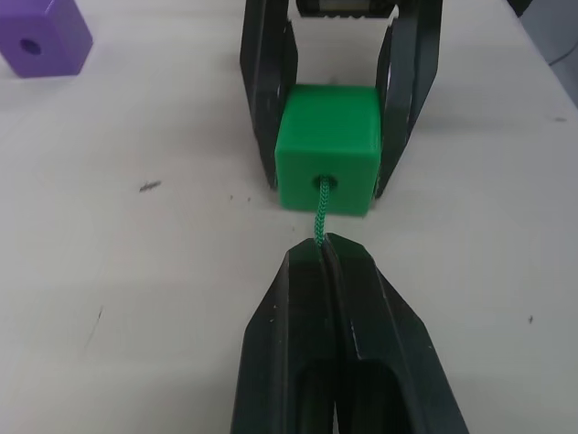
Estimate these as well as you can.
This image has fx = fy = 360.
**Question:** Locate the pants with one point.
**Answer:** Not in frame

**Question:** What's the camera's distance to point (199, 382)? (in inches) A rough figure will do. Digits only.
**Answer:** 3

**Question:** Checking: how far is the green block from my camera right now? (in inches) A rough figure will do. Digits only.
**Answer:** 4

